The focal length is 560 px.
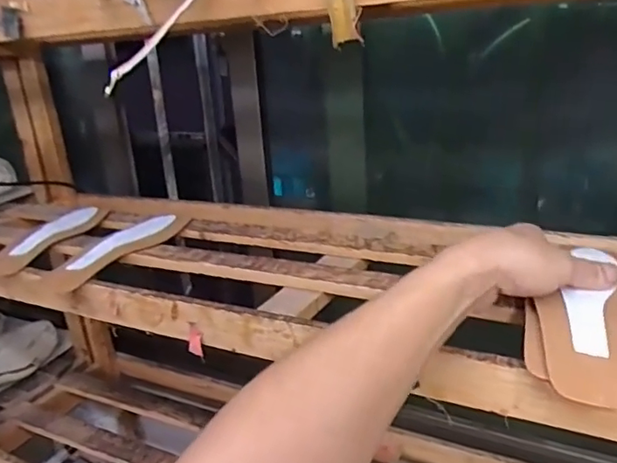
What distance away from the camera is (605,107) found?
706 mm

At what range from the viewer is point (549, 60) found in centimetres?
70.0

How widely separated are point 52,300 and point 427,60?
1.751ft

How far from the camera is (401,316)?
0.321 m

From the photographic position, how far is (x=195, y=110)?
1.053 meters

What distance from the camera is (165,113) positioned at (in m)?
1.008

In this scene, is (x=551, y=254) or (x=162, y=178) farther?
(x=162, y=178)

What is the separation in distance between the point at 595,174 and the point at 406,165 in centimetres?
24.4

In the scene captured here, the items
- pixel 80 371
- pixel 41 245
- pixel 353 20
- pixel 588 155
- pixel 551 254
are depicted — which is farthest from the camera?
pixel 80 371

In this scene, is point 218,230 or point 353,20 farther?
point 218,230

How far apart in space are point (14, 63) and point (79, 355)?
54.1 centimetres

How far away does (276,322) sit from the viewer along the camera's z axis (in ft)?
1.438

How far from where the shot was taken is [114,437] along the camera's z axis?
2.653 feet

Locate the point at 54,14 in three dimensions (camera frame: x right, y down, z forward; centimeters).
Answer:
(-20.4, -17.4, 44.6)

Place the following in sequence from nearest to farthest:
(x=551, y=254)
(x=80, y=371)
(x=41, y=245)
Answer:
(x=551, y=254) < (x=41, y=245) < (x=80, y=371)

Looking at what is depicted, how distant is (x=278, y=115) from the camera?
0.795 meters

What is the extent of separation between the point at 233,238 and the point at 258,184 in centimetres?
19.2

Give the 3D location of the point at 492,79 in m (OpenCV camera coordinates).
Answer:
(0.236, -0.196, 0.713)

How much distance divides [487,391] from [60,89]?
3.000 feet

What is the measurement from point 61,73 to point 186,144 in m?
0.246

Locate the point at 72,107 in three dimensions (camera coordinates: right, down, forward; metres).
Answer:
(-0.447, -0.235, 1.050)

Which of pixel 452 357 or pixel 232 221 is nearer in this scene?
pixel 452 357

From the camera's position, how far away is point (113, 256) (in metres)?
0.594
